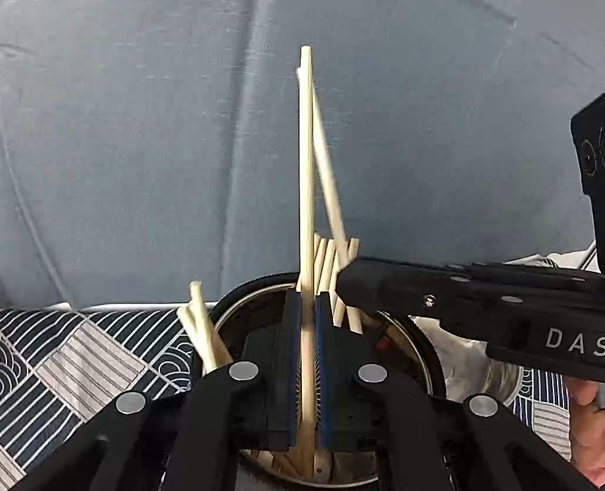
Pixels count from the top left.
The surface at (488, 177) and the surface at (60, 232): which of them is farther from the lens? The surface at (488, 177) is deeper.
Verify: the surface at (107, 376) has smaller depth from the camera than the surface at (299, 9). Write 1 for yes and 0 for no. 0
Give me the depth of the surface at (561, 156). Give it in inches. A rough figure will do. Approximately 14 in.
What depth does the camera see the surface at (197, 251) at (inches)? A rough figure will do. It's roughly 11 in from the lens.
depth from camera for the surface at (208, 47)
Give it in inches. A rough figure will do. Depth: 7 in.
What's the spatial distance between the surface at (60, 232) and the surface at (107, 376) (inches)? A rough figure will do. The distance is about 5 in.
